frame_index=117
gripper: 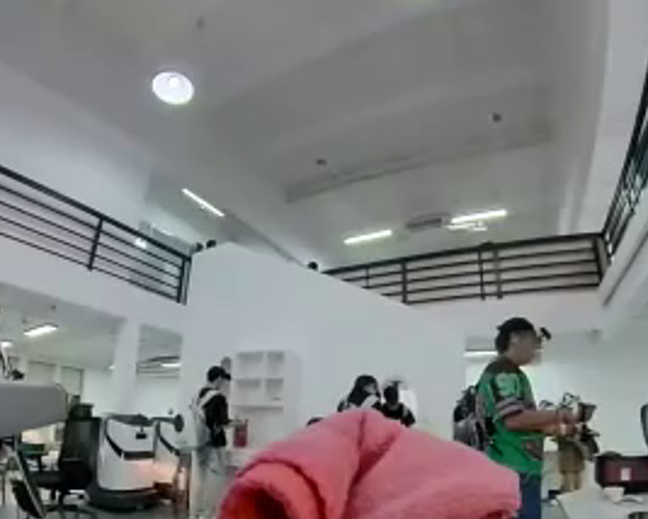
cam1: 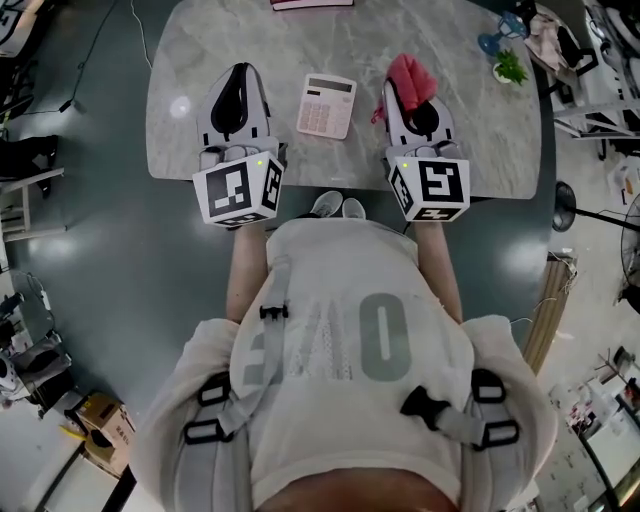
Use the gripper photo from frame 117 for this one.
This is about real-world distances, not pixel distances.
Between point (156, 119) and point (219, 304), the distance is 3.1 m.
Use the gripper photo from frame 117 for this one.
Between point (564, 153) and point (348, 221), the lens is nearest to point (564, 153).
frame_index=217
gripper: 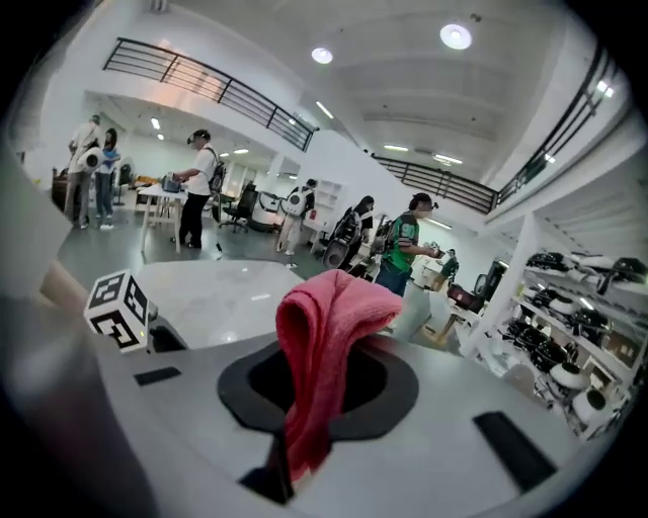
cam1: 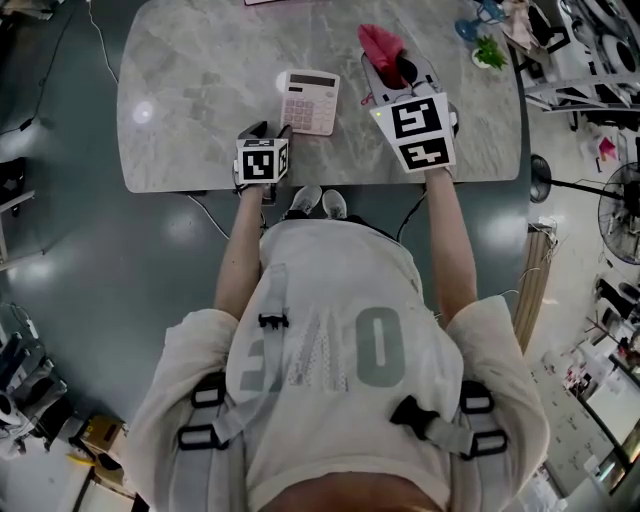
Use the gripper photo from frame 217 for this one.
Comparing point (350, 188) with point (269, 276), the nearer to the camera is point (269, 276).
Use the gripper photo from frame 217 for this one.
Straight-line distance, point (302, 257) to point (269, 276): 2.4 m.
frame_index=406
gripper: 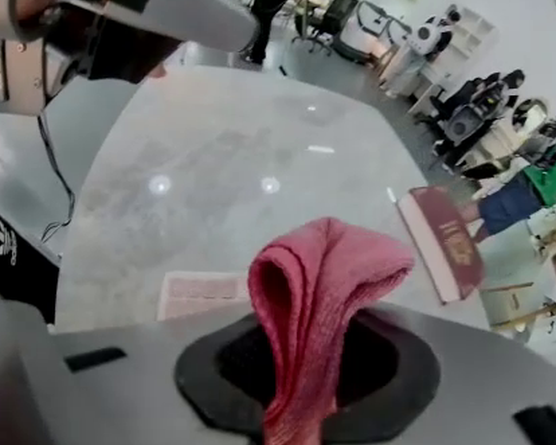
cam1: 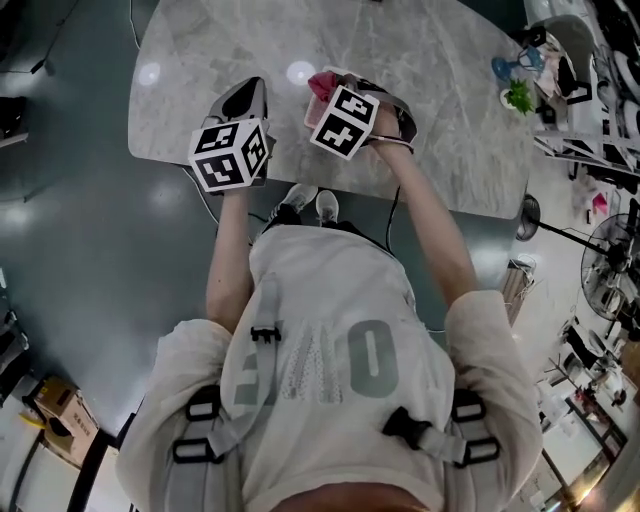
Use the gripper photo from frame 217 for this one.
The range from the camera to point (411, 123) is 3.7 m.
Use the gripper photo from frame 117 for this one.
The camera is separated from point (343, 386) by 3.4 m.
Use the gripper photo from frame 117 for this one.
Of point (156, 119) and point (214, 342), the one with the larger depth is point (156, 119).
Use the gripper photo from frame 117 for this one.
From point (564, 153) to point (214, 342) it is 5.8 m.
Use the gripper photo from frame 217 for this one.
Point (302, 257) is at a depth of 3.1 m.
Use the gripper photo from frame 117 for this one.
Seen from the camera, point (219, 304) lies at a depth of 4.4 m.
